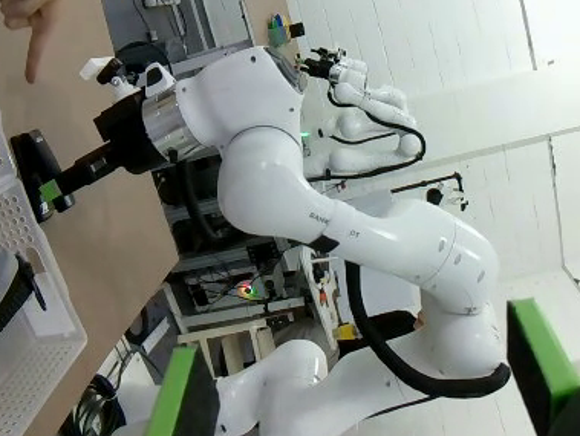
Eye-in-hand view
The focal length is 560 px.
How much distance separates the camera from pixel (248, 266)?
9.8 ft.
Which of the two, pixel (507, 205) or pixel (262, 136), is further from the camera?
Pixel (507, 205).
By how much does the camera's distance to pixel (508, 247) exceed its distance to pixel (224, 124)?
11.0 ft.
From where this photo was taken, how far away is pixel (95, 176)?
2.1 ft.
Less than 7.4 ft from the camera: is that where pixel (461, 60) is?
No.
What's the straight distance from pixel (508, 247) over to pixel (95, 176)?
12.5 ft.
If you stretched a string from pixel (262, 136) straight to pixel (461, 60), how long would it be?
10.8 ft.
